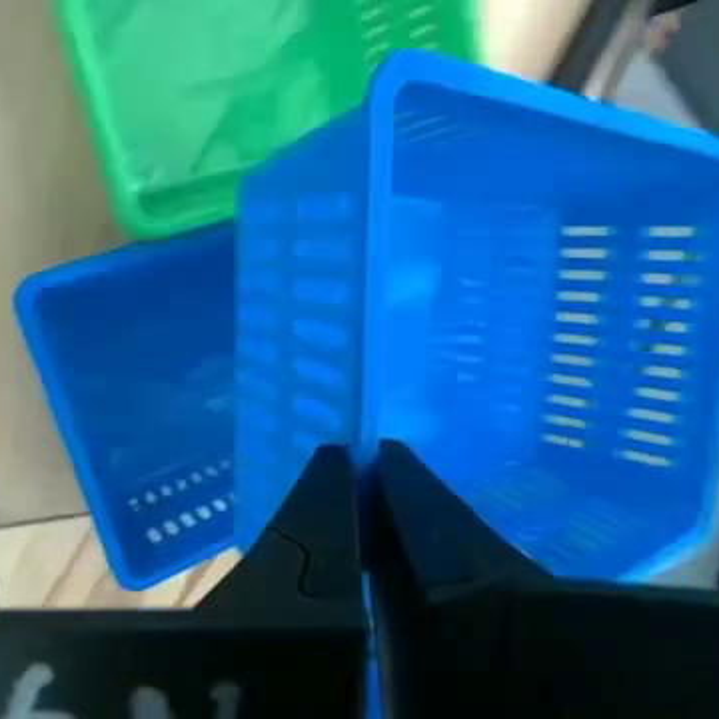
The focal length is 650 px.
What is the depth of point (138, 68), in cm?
28.1
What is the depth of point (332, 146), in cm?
11.2
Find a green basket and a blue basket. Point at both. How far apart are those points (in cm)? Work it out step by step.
Green basket: pixel (214, 76), depth ≈ 29.7 cm
Blue basket: pixel (126, 312), depth ≈ 28.6 cm
Difference in the image plane ≈ 11.6 cm
Depth difference = 29.7 - 28.6 = 1.1 cm
Straight-line distance = sqrt(difference in the image plane^2 + depth difference^2) = sqrt(11.6^2 + 1.1^2) = 11.7 cm
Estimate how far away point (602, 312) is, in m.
0.216
